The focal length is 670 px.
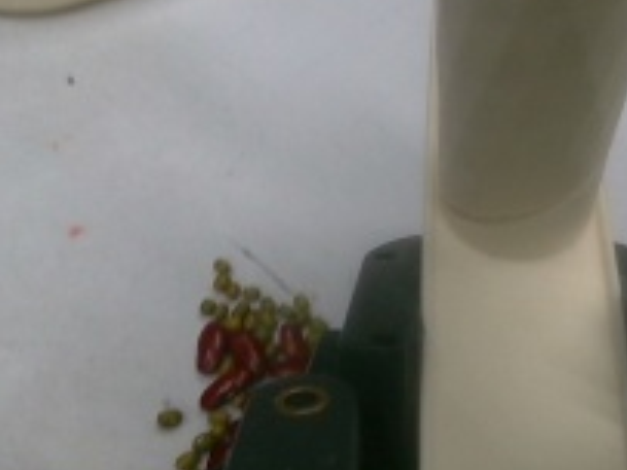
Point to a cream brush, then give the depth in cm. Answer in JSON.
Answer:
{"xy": [538, 369], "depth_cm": 8.1}

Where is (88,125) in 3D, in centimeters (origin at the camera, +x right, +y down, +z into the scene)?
(-6.8, -3.4, 23.0)

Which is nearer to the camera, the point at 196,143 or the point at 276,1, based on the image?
the point at 196,143

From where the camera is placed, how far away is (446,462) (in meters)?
0.077

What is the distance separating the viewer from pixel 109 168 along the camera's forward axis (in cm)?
21.9

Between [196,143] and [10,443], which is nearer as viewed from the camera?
[10,443]

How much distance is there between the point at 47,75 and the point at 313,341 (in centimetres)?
13.0

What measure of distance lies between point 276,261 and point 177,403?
0.050m

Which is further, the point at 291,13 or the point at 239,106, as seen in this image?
the point at 291,13

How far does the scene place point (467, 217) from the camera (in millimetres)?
98

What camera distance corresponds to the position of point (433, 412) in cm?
8.1

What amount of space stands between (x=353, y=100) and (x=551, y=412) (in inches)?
7.31

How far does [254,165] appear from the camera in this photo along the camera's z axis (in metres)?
0.225

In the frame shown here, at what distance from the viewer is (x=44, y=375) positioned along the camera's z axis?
0.176 metres

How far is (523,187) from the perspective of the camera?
0.088 m

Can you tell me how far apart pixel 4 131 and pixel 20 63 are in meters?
0.031

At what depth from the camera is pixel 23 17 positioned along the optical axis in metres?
0.259

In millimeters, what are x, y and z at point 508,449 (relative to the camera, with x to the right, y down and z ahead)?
(23, 26, 76)
